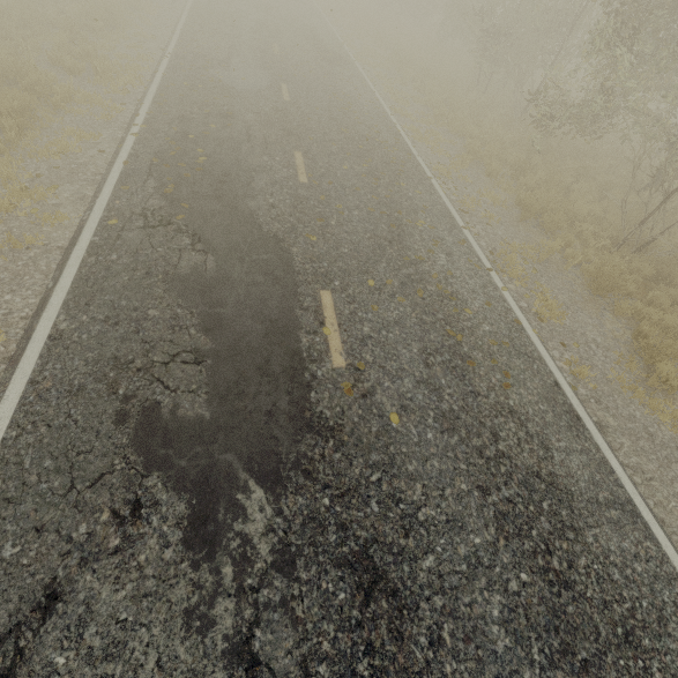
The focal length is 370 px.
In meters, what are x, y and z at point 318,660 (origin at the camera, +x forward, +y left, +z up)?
(2.96, 0.17, -2.59)

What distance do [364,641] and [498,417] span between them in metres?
3.09

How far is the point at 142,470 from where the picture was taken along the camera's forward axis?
3685 millimetres

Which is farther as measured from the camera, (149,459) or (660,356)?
(660,356)

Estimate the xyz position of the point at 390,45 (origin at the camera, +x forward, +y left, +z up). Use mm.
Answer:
(20727, -2917, 16395)

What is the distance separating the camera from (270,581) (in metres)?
3.25

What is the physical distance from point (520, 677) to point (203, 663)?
104 inches

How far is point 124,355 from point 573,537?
5.63m

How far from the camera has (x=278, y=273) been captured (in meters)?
5.97

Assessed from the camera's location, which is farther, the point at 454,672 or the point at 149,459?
the point at 149,459

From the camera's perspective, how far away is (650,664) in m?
3.44

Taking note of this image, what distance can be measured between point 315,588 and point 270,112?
11.2 metres

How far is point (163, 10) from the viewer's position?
16258mm

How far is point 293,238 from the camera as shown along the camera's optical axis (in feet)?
21.9

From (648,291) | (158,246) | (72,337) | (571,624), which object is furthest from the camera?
(648,291)

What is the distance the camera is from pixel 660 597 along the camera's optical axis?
3.89 meters

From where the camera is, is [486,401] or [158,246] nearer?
[486,401]

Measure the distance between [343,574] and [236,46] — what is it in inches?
681

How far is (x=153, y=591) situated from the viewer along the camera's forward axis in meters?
3.08

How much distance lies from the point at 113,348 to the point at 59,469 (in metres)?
1.50

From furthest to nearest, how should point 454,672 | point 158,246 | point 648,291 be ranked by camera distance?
1. point 648,291
2. point 158,246
3. point 454,672

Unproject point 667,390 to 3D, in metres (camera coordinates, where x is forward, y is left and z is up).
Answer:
(6.40, -5.75, -0.91)

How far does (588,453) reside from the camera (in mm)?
4961
